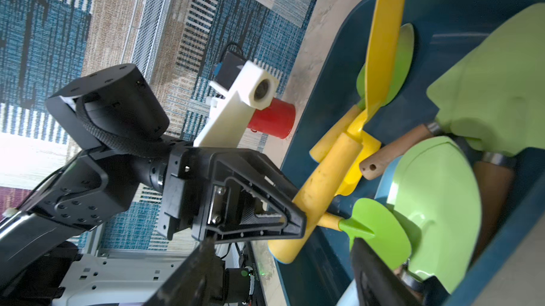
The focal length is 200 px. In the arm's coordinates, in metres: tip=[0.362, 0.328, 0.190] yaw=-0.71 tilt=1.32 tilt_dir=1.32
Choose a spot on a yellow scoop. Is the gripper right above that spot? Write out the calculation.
Yellow scoop: at (315, 195)
Spot straight below the gripper: (444, 260)
Offset right in the picture ≈ -0.021 m
Offset up in the picture ≈ 0.036 m
Picture right, in the arm's axes = (cos(yaw), sin(yaw)) = (cos(-0.71), sin(-0.71)) = (0.758, -0.652)
Picture up, in the arm's axes = (-sin(yaw), cos(yaw)) = (0.652, 0.758)
Move = offset right * picture right + offset up * picture up = -0.021 * (0.758, -0.652) + 0.036 * (0.652, 0.758) = (0.008, 0.041) m
Target = tip + move = (0.362, 0.328) + (0.008, 0.041) = (0.370, 0.369) m
Length of the move = sqrt(0.008^2 + 0.041^2) = 0.042 m
Lined up (within 0.02 m)? 0.042 >= 0.02, so no
